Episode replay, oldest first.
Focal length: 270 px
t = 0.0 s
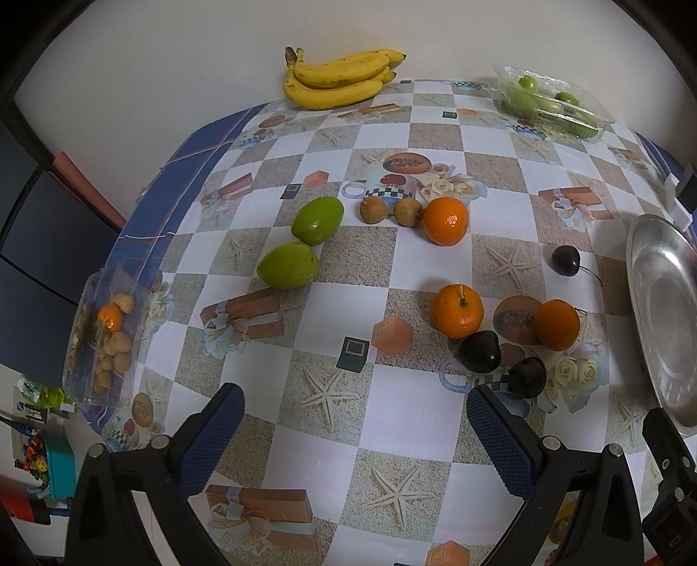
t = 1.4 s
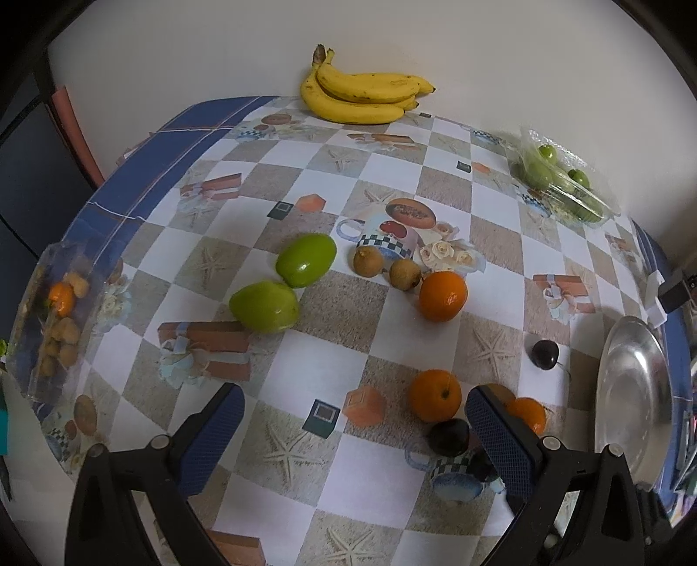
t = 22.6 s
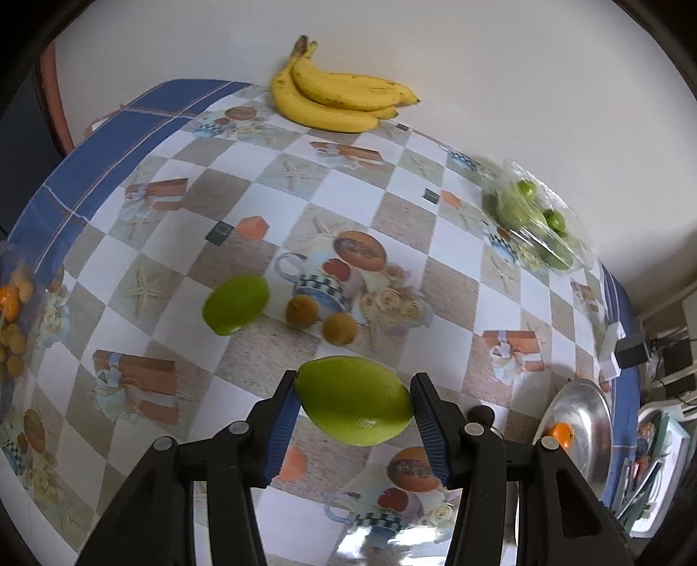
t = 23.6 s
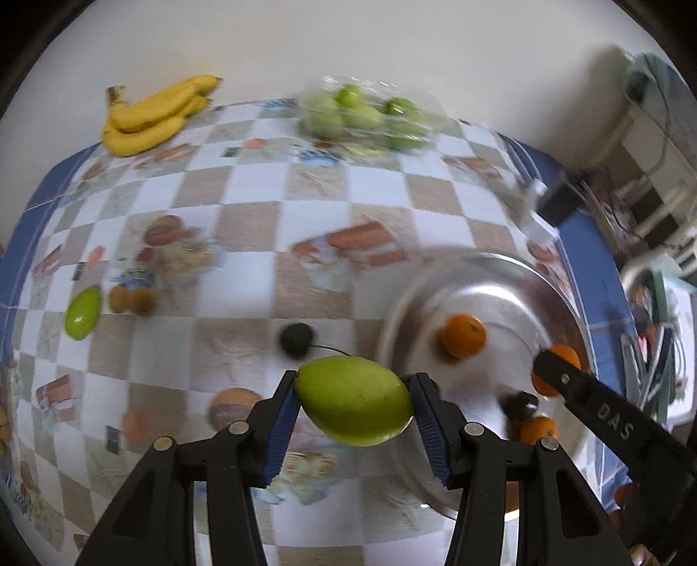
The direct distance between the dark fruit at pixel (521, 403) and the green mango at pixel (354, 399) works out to 17 centimeters.
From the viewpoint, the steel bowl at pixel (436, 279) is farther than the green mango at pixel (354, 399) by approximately 11 centimeters.
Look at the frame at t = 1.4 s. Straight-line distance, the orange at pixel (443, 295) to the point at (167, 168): 43 centimeters.
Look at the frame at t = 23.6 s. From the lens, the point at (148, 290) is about 18 centimeters away.
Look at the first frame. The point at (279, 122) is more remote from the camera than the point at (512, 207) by 16 centimeters.
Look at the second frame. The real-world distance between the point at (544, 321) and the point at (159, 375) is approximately 36 centimeters.
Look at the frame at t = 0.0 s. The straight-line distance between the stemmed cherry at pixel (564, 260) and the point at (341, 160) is 26 centimeters.
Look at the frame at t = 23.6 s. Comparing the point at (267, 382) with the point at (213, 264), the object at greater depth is the point at (213, 264).
